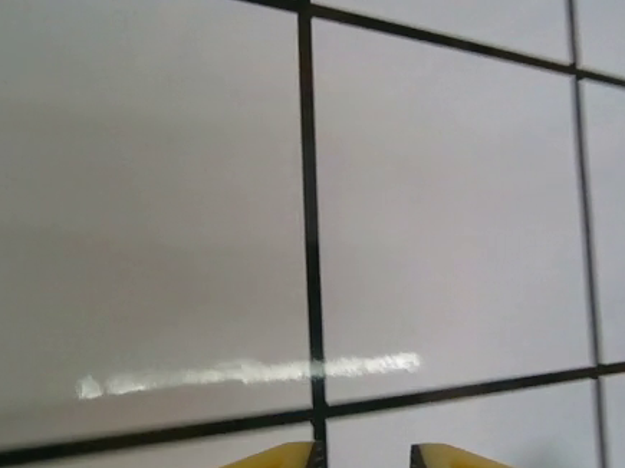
The point at x=85, y=264 sits 11.7 centimeters from the camera.
In camera coordinates, the point at x=349, y=353 has a depth of 13.9 centimeters.
The range from the camera to the point at x=476, y=95 is 16.7 centimeters.
